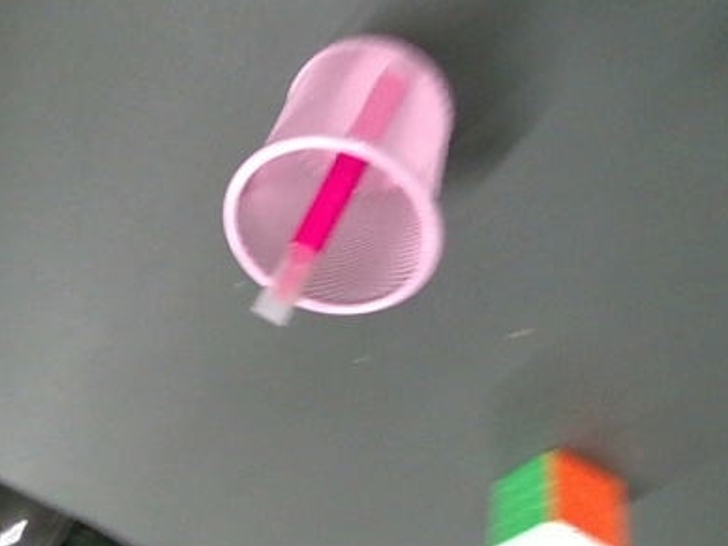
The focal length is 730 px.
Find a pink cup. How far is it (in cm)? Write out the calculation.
Pixel: (413, 100)
Edge pixels: (326, 314), (345, 39)
Size in the image = √((345 - 326)² + (314 - 39)²) = 276 px
Actual size ≈ 12.9 cm
Depth = focal length × actual size / size in the image = 730 × 12.9 / 276 = 34.1 cm
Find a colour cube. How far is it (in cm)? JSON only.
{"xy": [560, 516], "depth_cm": 47.1}
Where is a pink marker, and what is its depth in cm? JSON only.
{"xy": [329, 214], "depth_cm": 31.9}
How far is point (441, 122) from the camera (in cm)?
33.2
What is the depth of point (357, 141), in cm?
26.8
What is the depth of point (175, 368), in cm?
54.8
